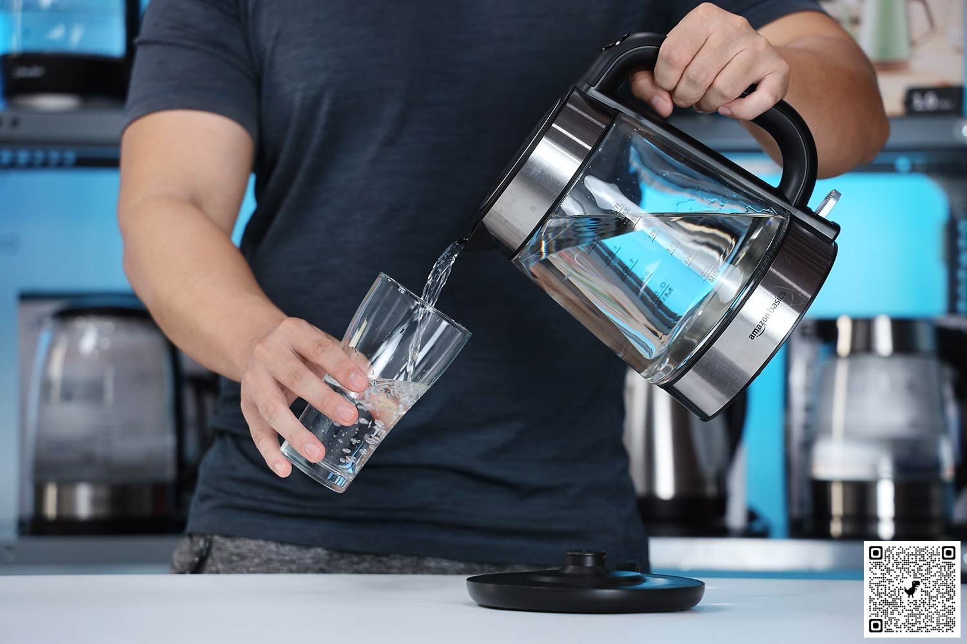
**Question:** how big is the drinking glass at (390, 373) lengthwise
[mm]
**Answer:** 135 mm

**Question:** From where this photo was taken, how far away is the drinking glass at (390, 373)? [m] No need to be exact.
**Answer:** 1.13 m

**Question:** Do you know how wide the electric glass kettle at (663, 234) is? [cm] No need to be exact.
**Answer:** 21 cm

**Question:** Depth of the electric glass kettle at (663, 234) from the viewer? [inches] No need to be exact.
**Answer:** 43 in

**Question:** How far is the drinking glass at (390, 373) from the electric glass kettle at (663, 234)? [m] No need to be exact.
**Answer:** 0.20 m

